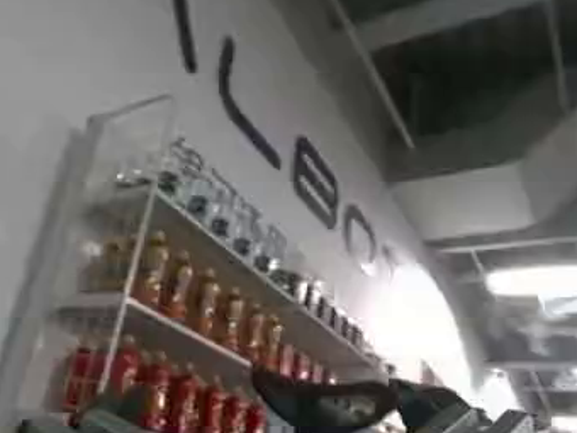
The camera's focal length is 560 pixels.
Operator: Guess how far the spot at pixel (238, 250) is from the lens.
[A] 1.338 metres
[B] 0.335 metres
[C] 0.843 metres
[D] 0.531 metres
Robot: [D]
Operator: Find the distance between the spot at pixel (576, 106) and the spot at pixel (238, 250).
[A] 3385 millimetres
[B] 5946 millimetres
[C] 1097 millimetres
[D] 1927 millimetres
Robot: [C]
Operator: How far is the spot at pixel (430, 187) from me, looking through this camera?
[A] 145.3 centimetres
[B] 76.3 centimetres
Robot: [A]
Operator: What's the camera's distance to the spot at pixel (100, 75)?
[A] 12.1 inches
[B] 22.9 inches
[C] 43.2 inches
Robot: [B]
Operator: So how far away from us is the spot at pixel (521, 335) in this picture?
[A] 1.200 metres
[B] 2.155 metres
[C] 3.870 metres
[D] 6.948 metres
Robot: [B]
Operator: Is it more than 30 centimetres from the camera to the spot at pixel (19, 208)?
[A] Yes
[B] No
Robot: [A]
